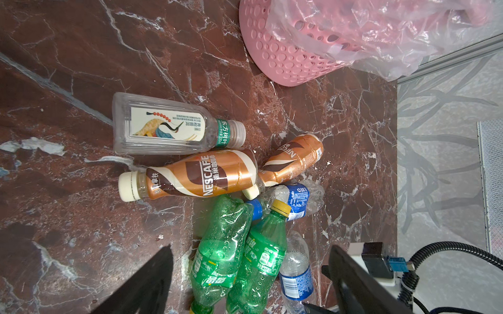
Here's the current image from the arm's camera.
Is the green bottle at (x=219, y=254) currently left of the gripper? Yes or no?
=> yes
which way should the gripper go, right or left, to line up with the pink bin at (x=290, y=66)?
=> right
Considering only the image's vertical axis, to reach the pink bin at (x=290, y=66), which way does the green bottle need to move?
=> up
